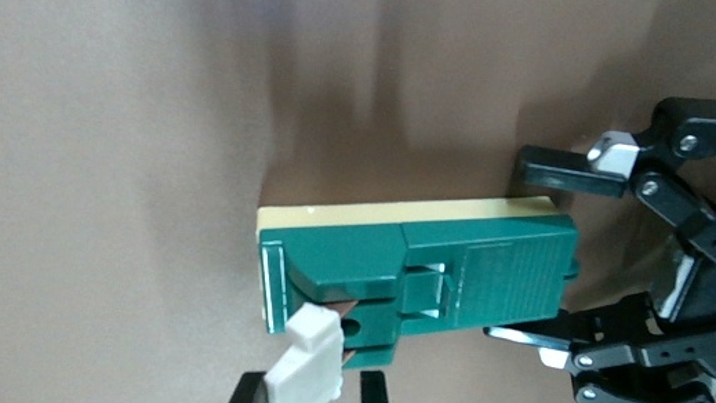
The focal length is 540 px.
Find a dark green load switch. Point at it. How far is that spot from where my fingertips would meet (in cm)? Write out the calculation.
Where the fingertips would meet: pixel (335, 402), depth ≈ 16.4 cm
Dark green load switch: pixel (479, 268), depth ≈ 19.5 cm
Forward = object depth - fingertip depth = 19.5 - 16.4 = 3.1 cm
Right of the fingertips ≈ 5.1 cm
Down from the fingertips ≈ -3.8 cm
Total distance = √(forward² + right² + down²) = √(3.1² + 5.1² + (-3.8)²) = 7.1 cm
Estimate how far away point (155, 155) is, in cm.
18.6
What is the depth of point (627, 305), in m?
0.230
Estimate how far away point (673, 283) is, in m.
0.201
